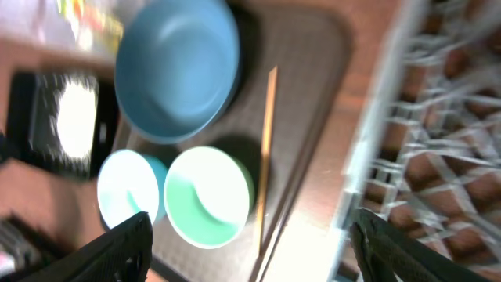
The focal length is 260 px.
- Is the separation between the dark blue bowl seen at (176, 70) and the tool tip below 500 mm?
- yes
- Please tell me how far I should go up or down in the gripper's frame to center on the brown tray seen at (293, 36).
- It's 0.058 m up in the gripper's frame.
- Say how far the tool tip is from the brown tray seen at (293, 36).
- It's 0.271 m.
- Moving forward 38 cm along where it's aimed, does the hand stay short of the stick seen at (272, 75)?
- no
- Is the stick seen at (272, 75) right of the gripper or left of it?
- Pretty sure it's right.
